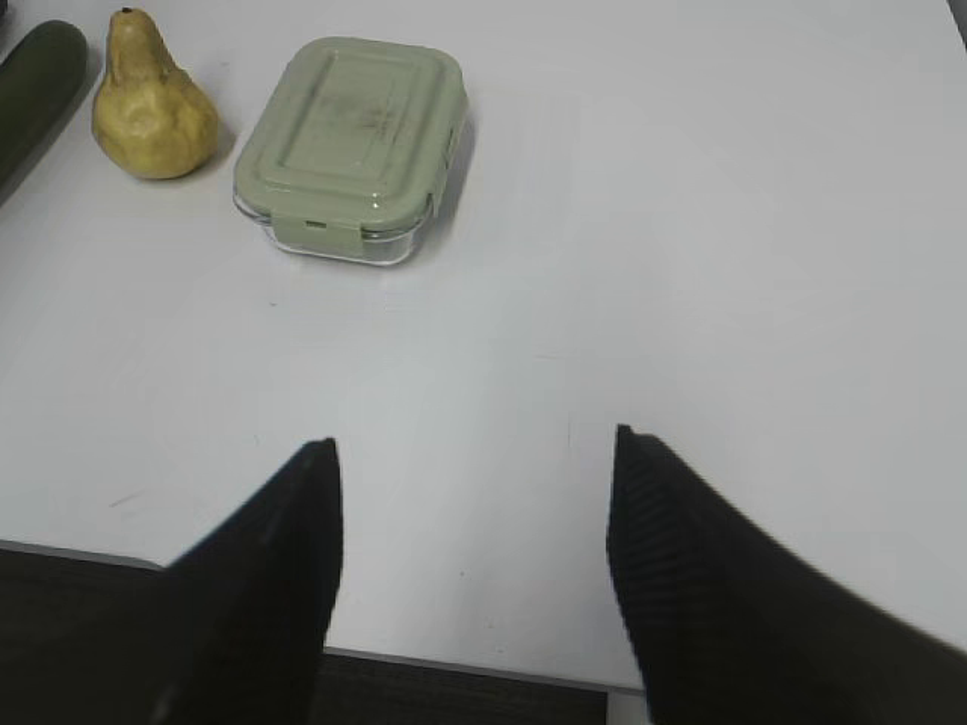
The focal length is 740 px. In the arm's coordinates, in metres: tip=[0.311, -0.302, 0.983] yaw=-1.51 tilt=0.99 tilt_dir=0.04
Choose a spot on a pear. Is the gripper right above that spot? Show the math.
Pear: at (156, 121)
Where the gripper would land: (454, 684)
Gap right in the picture ≈ -0.166 m
Gap up in the picture ≈ 0.280 m
Picture right, in the arm's axes = (cos(yaw), sin(yaw)) = (cos(-1.51), sin(-1.51)) = (0.061, -0.998)
Picture up, in the arm's axes = (-sin(yaw), cos(yaw)) = (0.998, 0.061)
Move = gap right · picture right + gap up · picture up = -0.166 · (0.061, -0.998) + 0.280 · (0.998, 0.061) = (0.269, 0.183) m
Goal = tip + move = (0.311, -0.302) + (0.269, 0.183) = (0.580, -0.119) m
Distance to move = √(0.269² + 0.183²) = 0.325 m
Lined up (within 0.02 m)? 0.325 ≥ 0.02, so no
